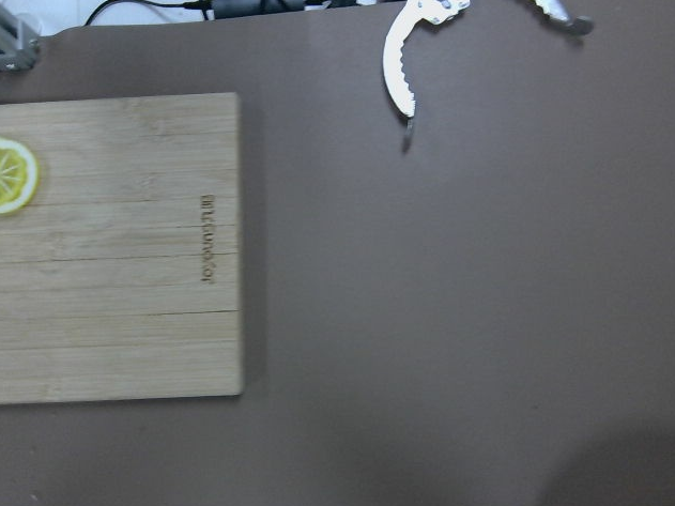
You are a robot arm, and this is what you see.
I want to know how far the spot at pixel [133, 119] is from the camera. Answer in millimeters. About 400 millimeters from the camera.
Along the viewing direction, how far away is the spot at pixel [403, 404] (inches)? 15.2 inches, roughly.
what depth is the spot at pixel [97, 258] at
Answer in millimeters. Somewhere near 389 millimeters.
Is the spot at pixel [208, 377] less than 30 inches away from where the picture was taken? yes
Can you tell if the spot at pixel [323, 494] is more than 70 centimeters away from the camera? no
